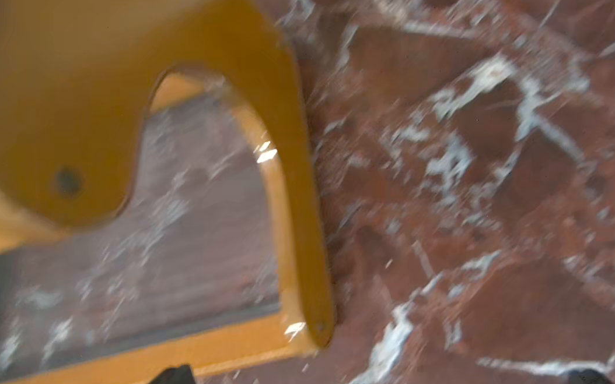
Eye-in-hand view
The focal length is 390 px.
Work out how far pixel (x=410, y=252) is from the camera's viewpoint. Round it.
22 cm
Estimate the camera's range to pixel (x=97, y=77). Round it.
12 cm
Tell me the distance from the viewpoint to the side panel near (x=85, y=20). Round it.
13 cm
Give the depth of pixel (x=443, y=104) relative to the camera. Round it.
23 cm
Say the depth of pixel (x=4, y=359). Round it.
34 cm
